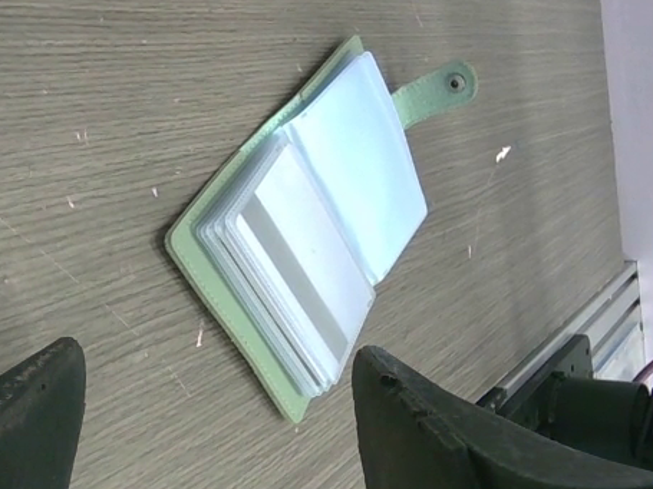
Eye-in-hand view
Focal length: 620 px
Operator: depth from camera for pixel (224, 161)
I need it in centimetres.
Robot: Approximately 24.7cm.
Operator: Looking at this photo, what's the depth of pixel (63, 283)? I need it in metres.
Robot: Maybe 0.187m.
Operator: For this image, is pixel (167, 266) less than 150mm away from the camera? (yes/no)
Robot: no
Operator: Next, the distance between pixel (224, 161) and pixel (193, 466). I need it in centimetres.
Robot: It comes to 11.9cm.
